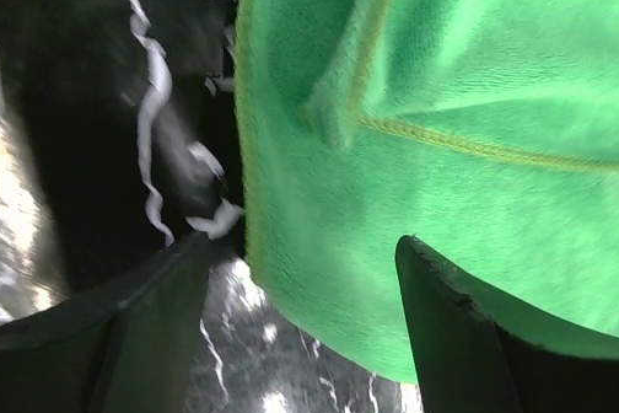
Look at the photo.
how far the green towel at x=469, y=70 from gripper fingers
[cm] Answer: 7.6 centimetres
